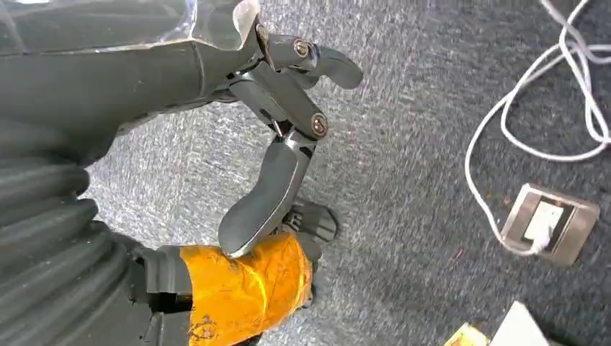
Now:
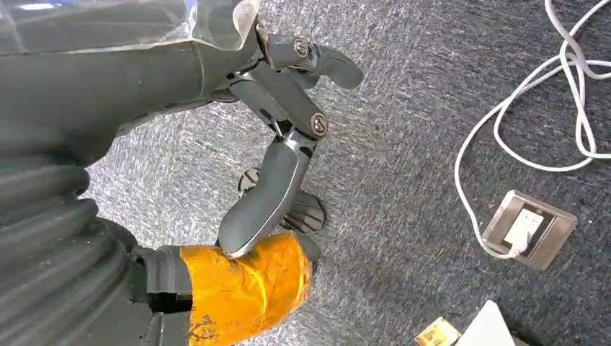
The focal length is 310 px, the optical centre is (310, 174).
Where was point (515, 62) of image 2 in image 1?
[515, 55]
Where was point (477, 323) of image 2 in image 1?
[506, 327]
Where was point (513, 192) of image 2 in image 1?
[528, 185]
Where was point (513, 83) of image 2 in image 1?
[515, 76]
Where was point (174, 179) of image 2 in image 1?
[184, 201]
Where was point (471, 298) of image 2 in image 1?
[496, 300]
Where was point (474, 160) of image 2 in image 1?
[484, 156]
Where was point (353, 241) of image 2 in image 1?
[368, 249]
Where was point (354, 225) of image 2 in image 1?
[368, 233]
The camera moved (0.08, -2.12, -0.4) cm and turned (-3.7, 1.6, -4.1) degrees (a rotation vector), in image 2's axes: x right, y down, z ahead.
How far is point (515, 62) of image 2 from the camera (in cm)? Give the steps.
Same point in image 1: (515, 55)
Lens distortion: small
With the camera's turn undone = (515, 55) rotated by (3.7, -1.6, 4.1) degrees = (516, 49)
Parallax in y = 49 − 62 = -13 px
Pixels from centre = 49 − 174 = -125 px
Depth = (focal length × move down − pixels from centre × move ahead) / parallax = (310 × (-2.12) − (-125) × (-0.4)) / (-13) = (-657.2 − 50) / (-13) = -707.2 / (-13) = 54.4 cm
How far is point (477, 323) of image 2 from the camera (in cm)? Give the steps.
Same point in image 1: (506, 327)
Lens distortion: small
With the camera's turn undone = (506, 327) rotated by (3.7, -1.6, 4.1) degrees = (478, 313)
Parallax in y = 313 − 323 = -10 px
Pixels from centre = 313 − 174 = 139 px
Depth = (focal length × move down − pixels from centre × move ahead) / parallax = (310 × (-2.12) − 139 × (-0.4)) / (-10) = (-657.2 − (-55.6)) / (-10) = -601.6 / (-10) = 60.2 cm
